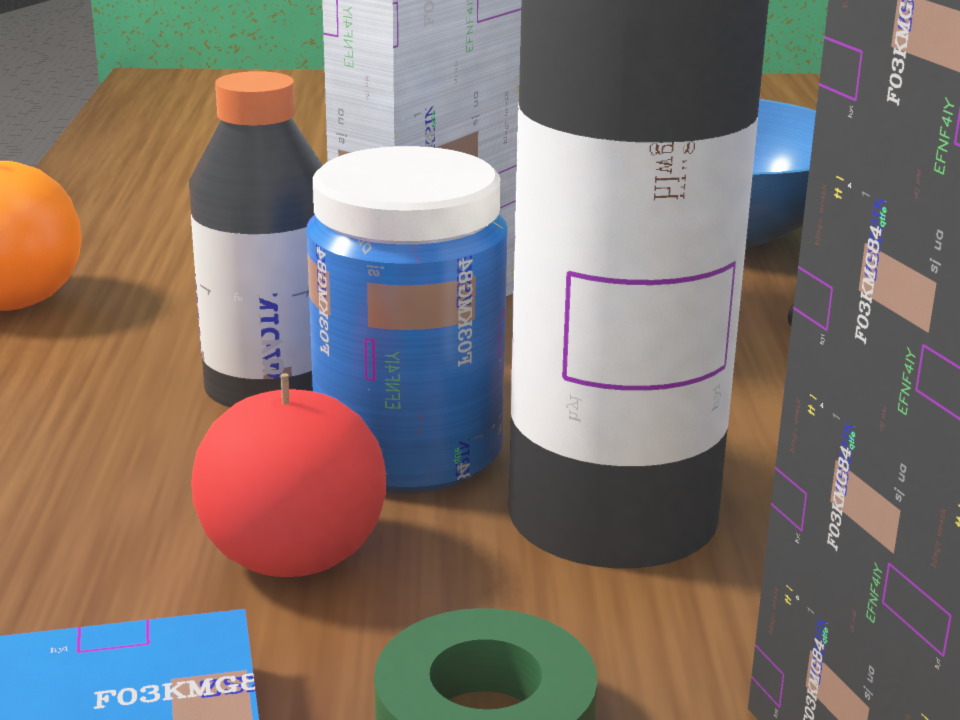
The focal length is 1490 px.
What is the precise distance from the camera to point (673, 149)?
442mm

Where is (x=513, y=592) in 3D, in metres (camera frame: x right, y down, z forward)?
(0.011, 0.077, 0.492)

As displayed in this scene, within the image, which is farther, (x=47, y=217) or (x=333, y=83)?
(x=47, y=217)

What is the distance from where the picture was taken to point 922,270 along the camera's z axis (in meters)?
0.332

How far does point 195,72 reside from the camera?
1.083 m

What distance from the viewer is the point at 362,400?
52.9 cm

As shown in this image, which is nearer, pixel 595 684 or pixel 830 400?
pixel 830 400

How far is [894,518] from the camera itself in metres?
0.356

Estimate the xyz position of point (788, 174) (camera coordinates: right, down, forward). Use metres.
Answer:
(0.150, -0.090, 0.722)

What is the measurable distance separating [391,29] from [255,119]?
69 mm

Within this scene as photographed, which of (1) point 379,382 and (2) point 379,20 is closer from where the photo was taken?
(1) point 379,382

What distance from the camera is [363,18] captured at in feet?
1.960

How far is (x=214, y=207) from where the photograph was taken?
0.571 meters

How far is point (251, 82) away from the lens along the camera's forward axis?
0.572 m

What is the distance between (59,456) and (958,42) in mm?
383

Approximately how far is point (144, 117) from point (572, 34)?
0.601 metres
